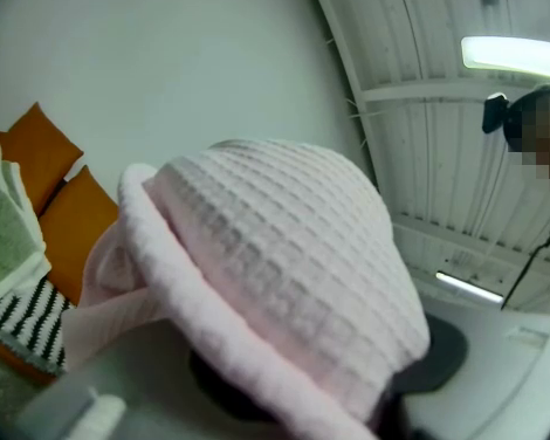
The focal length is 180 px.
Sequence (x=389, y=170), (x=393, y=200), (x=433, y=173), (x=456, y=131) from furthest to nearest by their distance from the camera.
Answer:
(x=393, y=200), (x=389, y=170), (x=433, y=173), (x=456, y=131)

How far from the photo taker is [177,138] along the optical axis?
1.094 m

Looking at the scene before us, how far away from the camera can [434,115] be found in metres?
1.085

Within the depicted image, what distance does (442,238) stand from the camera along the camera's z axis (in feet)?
6.196

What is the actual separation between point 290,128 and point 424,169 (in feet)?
5.589

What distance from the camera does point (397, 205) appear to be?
98.11 inches

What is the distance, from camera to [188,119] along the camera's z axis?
108.4 centimetres

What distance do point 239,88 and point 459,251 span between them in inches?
147.57

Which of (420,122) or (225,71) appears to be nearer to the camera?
(225,71)

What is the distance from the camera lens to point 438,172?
1.475 metres

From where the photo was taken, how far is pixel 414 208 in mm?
2212

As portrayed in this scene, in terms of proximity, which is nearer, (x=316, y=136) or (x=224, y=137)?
(x=224, y=137)

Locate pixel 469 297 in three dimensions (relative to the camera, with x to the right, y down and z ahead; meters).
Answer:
(4.141, 1.913, 2.295)

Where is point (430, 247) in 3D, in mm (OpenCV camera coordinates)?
(2883, 597, 2538)

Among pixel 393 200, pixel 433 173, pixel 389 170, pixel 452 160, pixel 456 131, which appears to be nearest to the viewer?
pixel 456 131

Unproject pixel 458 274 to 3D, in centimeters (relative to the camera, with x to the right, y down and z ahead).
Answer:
(356.1, 122.4, 231.2)

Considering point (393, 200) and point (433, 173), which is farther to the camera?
point (393, 200)

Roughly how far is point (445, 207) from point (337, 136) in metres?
1.808

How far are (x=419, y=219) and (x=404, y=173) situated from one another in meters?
0.956

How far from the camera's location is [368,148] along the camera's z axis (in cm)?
201.5

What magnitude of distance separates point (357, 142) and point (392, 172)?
2.439 ft

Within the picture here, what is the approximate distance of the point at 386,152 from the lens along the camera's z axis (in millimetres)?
1905

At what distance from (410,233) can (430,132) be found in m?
2.162
